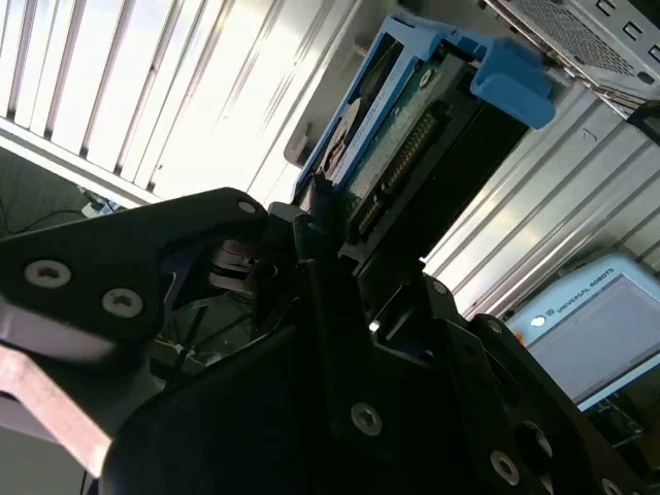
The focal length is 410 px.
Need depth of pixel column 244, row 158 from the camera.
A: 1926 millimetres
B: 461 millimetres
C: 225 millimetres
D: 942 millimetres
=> B
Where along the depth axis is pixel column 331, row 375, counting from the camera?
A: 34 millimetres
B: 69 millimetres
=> B
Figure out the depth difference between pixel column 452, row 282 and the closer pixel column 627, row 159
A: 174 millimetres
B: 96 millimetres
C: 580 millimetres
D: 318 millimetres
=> B
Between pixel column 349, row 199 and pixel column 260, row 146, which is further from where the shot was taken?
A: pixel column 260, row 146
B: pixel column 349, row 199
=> A
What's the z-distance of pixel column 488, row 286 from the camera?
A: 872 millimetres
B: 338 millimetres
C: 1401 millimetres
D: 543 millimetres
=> D
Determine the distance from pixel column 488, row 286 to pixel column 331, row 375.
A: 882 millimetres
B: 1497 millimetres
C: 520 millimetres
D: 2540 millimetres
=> C
